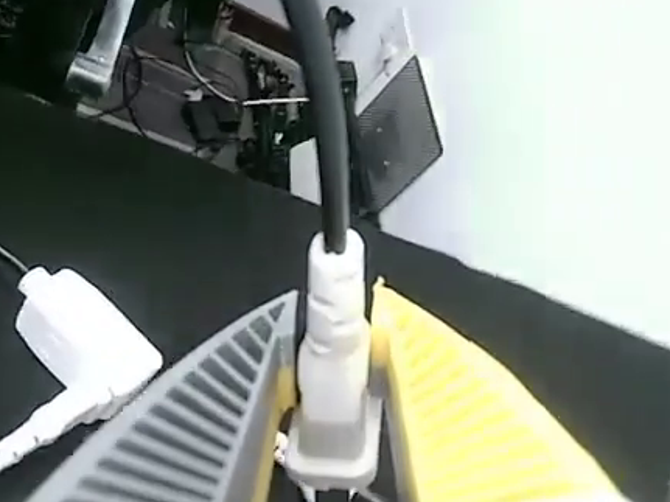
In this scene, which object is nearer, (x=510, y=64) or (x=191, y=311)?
(x=191, y=311)

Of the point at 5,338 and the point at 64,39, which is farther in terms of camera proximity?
the point at 64,39

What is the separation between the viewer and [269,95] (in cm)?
164.6

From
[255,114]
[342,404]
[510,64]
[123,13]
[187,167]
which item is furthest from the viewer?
[255,114]

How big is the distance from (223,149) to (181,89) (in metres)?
0.168

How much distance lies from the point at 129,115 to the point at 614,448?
1.214 m

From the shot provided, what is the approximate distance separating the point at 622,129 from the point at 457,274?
60.4 centimetres

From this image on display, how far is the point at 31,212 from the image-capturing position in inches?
11.69

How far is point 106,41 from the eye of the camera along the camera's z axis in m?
0.554

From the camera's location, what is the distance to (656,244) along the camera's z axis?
0.873m

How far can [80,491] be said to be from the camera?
0.275ft

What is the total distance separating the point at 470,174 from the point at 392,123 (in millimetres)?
276

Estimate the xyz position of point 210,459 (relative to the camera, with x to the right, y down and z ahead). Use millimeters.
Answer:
(-16, 26, 92)

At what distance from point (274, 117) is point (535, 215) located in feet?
2.527

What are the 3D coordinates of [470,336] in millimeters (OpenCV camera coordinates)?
(78, 49, 410)

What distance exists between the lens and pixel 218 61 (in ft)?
5.376

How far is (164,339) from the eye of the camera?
0.974 ft

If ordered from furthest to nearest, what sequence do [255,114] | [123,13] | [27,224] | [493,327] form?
[255,114] > [123,13] > [493,327] > [27,224]

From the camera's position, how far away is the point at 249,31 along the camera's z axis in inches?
64.49

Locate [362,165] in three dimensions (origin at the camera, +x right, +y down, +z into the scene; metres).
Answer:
(0.058, -0.178, 1.455)

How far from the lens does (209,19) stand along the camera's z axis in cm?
158.7

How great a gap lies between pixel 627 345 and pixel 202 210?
329 mm

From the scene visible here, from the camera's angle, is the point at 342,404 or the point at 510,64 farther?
the point at 510,64
